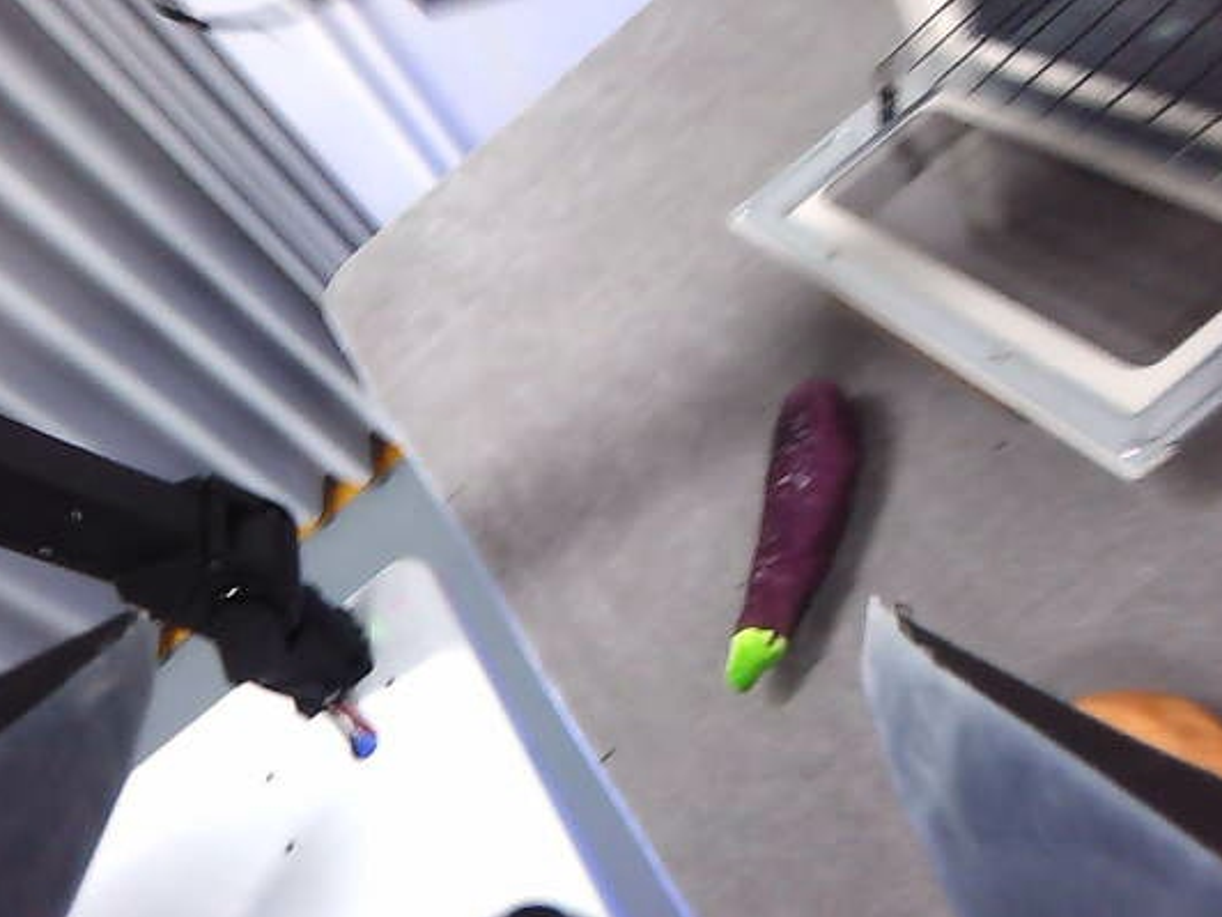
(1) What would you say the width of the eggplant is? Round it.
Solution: ~4 centimetres.
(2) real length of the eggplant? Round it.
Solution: ~15 centimetres.
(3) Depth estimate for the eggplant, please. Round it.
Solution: ~51 centimetres.
